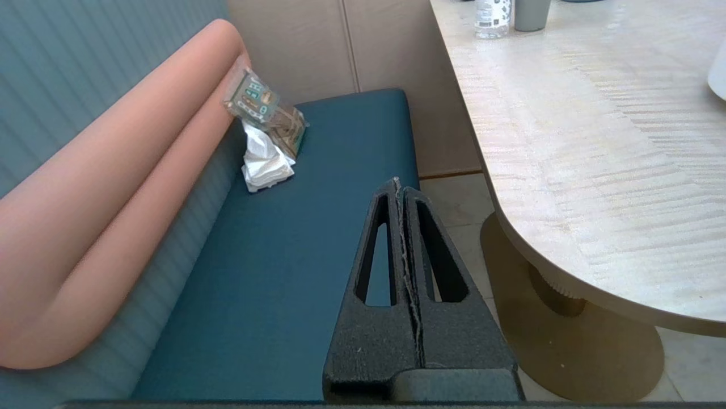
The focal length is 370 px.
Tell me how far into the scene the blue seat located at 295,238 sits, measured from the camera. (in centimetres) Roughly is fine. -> 90 centimetres
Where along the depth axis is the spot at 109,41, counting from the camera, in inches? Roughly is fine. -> 28 inches
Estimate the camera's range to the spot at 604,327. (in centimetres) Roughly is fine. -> 103 centimetres
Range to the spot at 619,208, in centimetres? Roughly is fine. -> 36 centimetres
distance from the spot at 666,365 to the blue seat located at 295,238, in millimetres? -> 1012 millimetres
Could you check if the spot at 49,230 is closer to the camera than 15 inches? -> No
